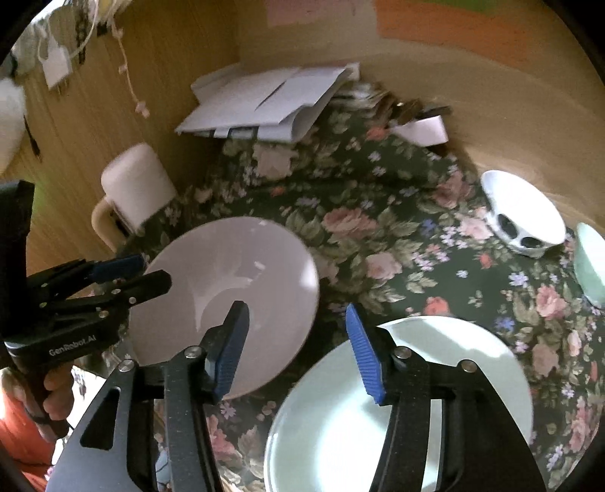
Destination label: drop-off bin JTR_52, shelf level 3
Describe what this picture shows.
A black gripper with blue finger pads reaches over a dark floral cloth holding a pinkish dish, a pale green dish, a mug, small bowls and a stack of papers, while a hand holds another black gripper at the left.

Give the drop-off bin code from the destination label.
JTR_52

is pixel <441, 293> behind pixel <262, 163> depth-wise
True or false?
False

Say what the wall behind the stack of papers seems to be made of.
It seems to be made of wood or a wood-look panel.

